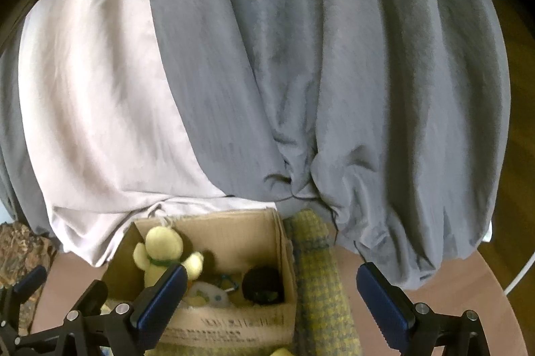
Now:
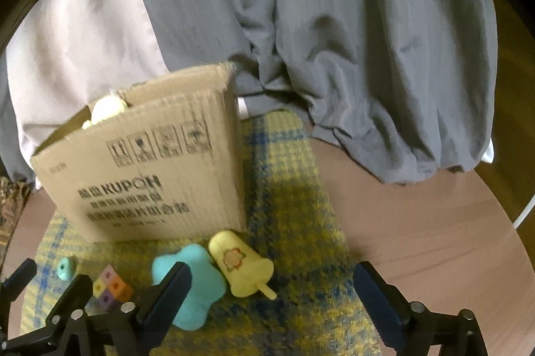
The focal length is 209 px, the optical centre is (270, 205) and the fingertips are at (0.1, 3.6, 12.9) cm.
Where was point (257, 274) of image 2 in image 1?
out of view
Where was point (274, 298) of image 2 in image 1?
out of view
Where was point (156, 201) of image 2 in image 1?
[232, 338]
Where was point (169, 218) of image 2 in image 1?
[238, 342]
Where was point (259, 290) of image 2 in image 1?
out of view
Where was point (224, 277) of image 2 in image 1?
out of view
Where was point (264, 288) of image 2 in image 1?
out of view
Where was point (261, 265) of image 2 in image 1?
out of view
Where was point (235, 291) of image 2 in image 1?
out of view
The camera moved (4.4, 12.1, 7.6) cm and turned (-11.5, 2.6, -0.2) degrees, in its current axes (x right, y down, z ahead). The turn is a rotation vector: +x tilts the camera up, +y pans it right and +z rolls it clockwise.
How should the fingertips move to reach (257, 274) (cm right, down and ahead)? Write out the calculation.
In image 1: out of view, so can't triangulate
Depth by eye ~ 16.2 cm
Right of the camera ~ -1.0 cm
Down from the camera ~ 5.6 cm
From the fingertips = (right, down, depth) - fingertips = (-1.0, 5.6, 16.2) - (0.1, 3.6, 12.9) = (-1.1, 2.0, 3.3) cm
Would the fingertips close on that exact spot? no
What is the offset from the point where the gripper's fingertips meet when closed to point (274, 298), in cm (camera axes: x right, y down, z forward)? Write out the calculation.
In image 1: out of view, so can't triangulate
Depth by eye ~ 16.4 cm
Right of the camera ~ 0.4 cm
Down from the camera ~ 7.9 cm
From the fingertips = (right, down, depth) - fingertips = (0.4, 7.9, 16.4) - (0.1, 3.6, 12.9) = (0.3, 4.3, 3.5) cm
Would the fingertips close on that exact spot? no
